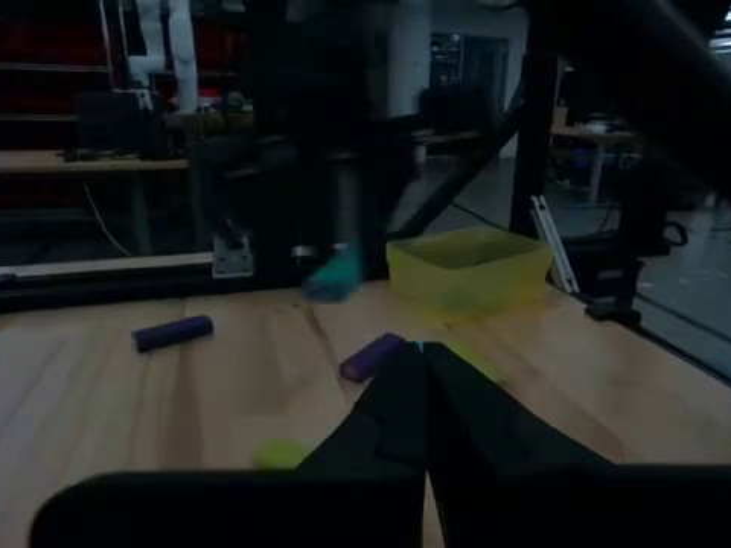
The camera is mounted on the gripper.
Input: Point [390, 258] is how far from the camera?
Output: Close to 60.4 cm.
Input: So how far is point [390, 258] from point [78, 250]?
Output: Around 317.1 cm, point to point.
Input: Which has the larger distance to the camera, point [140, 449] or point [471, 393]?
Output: It's point [140, 449].
